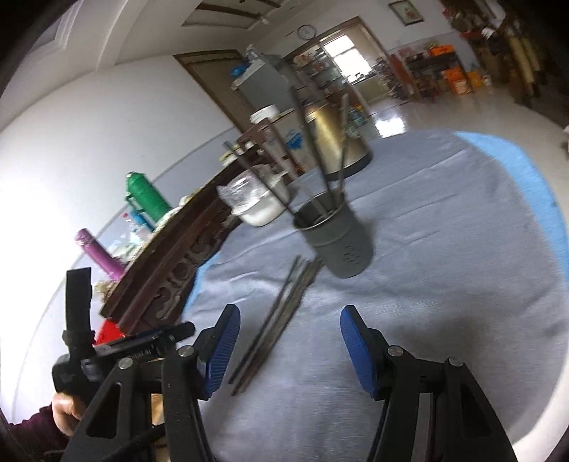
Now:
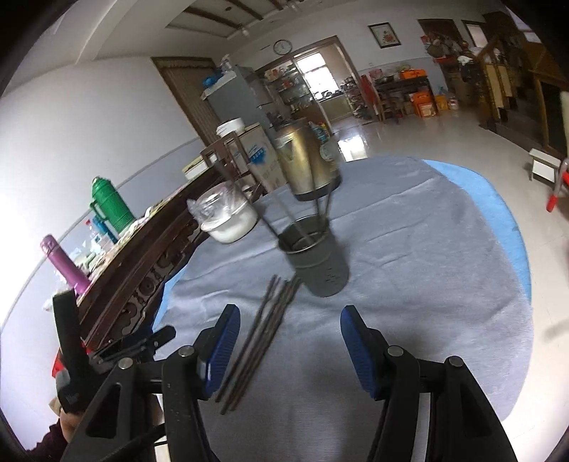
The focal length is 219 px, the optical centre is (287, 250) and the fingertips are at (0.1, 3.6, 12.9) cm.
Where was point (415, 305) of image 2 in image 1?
[442, 289]
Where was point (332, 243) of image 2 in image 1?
[350, 219]
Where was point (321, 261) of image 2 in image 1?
[336, 239]
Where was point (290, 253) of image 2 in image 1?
[303, 231]
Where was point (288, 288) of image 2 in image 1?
[310, 269]
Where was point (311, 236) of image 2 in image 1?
[330, 213]
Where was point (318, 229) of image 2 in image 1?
[334, 204]
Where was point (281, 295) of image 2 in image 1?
[302, 276]
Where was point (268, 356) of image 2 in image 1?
[283, 339]
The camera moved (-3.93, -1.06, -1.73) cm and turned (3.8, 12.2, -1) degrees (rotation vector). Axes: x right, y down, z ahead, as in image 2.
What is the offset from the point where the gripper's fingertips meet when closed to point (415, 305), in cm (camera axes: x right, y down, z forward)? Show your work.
Same point in image 1: (442, 289)
Lens distortion: too large to triangulate
Depth by eye ≈ 23.3 cm
Right of the camera ≈ 15.9 cm
Down from the camera ≈ 6.8 cm
Offset = (right, down, depth) - fingertips = (15.9, 6.8, 23.3) - (0.1, 3.6, 12.9) = (15.8, 3.2, 10.4) cm
Between the fingers? no
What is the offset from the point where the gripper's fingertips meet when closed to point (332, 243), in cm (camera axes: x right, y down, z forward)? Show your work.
Same point in image 1: (350, 219)
Lens distortion: small
Corrected for the turn = (350, 219) rotated by (-3.8, -12.2, 1) degrees = (302, 235)
Disparity in x = 302 - 332 = -30 px
Pixels from centre = 302 - 287 = 15 px
Depth = (focal length × move right - pixels from centre × move ahead) / disparity = (219 × (-3.93) - 15 × (-1.73)) / (-30) = (-860.67 - (-25.95)) / (-30) = -834.72 / (-30) = 27.8 cm
Right of the camera = (x - centre x) × depth / focal length = (332 - 287) × 27.8 / 219 = 5.7 cm
Down from the camera = (y - centre y) × depth / focal length = (243 - 250) × 27.8 / 219 = -0.9 cm
Offset = (right, down, depth) - fingertips = (5.7, -0.9, 27.8) - (0.1, 3.6, 12.9) = (5.6, -4.5, 14.9) cm
Between the fingers? no
